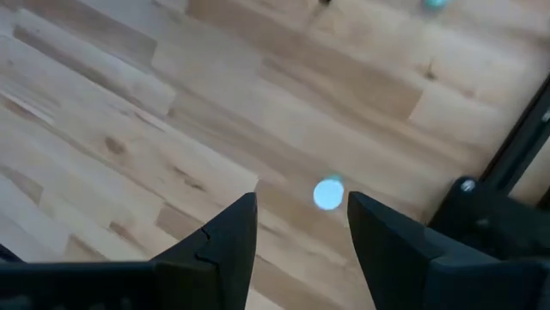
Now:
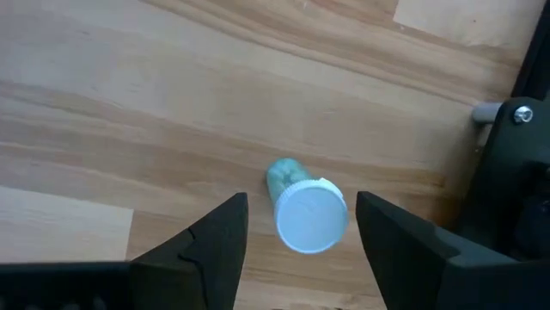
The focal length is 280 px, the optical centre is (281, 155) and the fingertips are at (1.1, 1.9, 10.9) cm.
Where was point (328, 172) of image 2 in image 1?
[353, 185]
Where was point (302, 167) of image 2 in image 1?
[341, 180]
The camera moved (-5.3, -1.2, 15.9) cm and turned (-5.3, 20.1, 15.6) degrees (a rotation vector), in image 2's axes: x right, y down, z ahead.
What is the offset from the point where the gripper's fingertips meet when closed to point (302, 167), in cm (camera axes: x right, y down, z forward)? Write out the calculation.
Same point in image 1: (341, 180)
Lens distortion: small
With the camera's turn undone = (341, 180) rotated by (5.3, -20.1, -15.6) degrees = (244, 150)
Parallax in x = 244 - 302 = -58 px
Pixels from centre = 244 - 281 = -37 px
Depth = (focal length * move right - pixels from centre * move ahead) / parallax = (280 * (-5.3) - (-37) * 15.9) / (-58) = (-1484 - (-588.3)) / (-58) = -895.7 / (-58) = 15.4 cm
Right of the camera = (x - centre x) * depth / focal length = (302 - 281) * 15.4 / 280 = 1.2 cm
Down from the camera = (y - centre y) * depth / focal length = (167 - 155) * 15.4 / 280 = 0.7 cm
Offset = (right, down, depth) - fingertips = (1.2, 0.7, 15.4) - (1.1, 1.9, 10.9) = (0.1, -1.2, 4.5) cm
Would the fingertips close on that exact spot? no
